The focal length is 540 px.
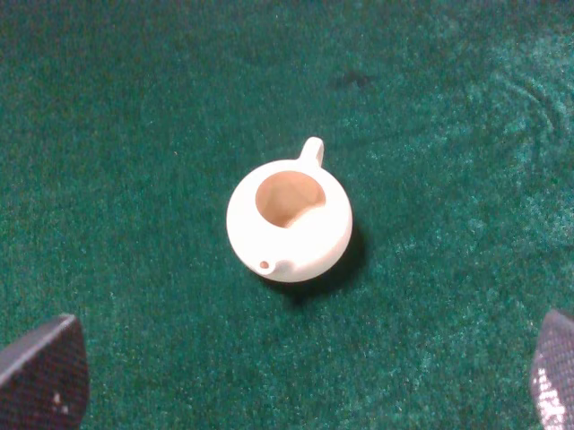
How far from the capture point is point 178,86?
1.585 feet

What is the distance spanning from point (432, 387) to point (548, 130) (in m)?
0.247

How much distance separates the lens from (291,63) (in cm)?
49.8

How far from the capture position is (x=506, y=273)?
39.9cm

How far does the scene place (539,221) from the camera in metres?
0.421

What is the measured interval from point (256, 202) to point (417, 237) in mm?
132

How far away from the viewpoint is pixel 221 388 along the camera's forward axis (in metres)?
0.356

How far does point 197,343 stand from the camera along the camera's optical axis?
14.54 inches

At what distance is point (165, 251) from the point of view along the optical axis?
15.87 inches

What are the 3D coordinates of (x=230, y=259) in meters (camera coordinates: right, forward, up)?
(-0.045, 0.401, -0.030)

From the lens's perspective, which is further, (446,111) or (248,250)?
(446,111)

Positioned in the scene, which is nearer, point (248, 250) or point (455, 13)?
point (248, 250)

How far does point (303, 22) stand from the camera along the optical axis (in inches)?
20.56

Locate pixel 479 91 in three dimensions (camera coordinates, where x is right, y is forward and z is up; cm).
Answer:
(16.5, 48.3, 11.2)

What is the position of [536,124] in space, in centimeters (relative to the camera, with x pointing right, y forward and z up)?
(20.8, 46.7, 8.0)

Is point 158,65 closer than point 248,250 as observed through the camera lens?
No

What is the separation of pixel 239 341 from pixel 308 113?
8.13 inches

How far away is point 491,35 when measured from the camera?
20.35 inches

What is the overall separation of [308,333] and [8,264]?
221 millimetres

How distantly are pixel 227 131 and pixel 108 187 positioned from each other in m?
0.107

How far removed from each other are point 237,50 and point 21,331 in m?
0.299
